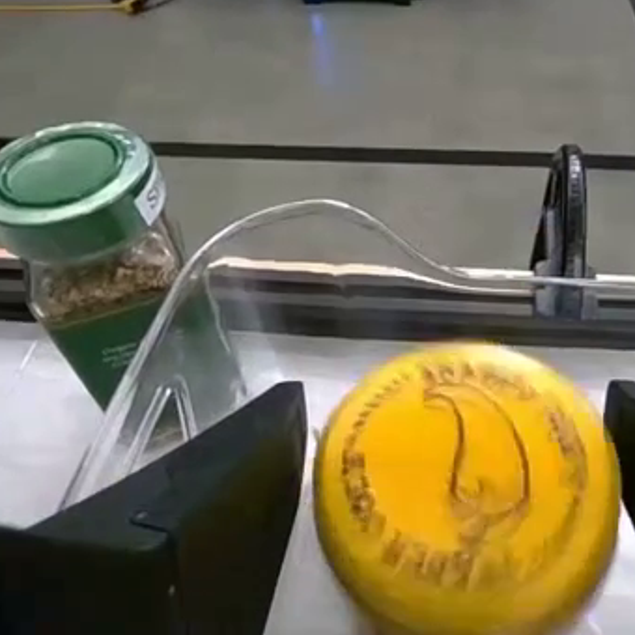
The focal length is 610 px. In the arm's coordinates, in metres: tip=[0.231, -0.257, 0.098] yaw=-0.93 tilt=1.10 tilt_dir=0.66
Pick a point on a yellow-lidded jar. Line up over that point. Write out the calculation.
Yellow-lidded jar: at (464, 488)
Spot straight below the gripper: (461, 406)
Offset right in the image ≈ -0.002 m
Offset up in the image ≈ -0.022 m
Image right, in the arm's axes = (cos(yaw), sin(yaw)) = (cos(-0.93), sin(-0.93)) = (0.598, -0.802)
Image up, in the arm's axes = (-sin(yaw), cos(yaw)) = (0.802, 0.598)
Move = offset right * image right + offset up * image up = -0.002 * (0.598, -0.802) + (-0.022) * (0.802, 0.598) = (-0.019, -0.012) m
Goal = tip + move = (0.231, -0.257) + (-0.019, -0.012) = (0.212, -0.269) m
Distance to move = sqrt((-0.019)^2 + (-0.012)^2) = 0.022 m
Lined up before the move (within 0.02 m)? 0.022 >= 0.02, so no
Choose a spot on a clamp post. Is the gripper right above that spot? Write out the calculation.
Clamp post: at (566, 226)
Spot straight below the gripper: (461, 406)
Offset right in the image ≈ 0.052 m
Offset up in the image ≈ 0.128 m
Image right, in the arm's axes = (cos(yaw), sin(yaw)) = (cos(-0.93), sin(-0.93)) = (0.598, -0.802)
Image up, in the arm's axes = (-sin(yaw), cos(yaw)) = (0.802, 0.598)
Move = offset right * image right + offset up * image up = 0.052 * (0.598, -0.802) + 0.128 * (0.802, 0.598) = (0.134, 0.035) m
Goal = tip + move = (0.231, -0.257) + (0.134, 0.035) = (0.365, -0.222) m
Distance to move = sqrt(0.134^2 + 0.035^2) = 0.138 m
Lined up (within 0.02 m)? 0.138 >= 0.02, so no
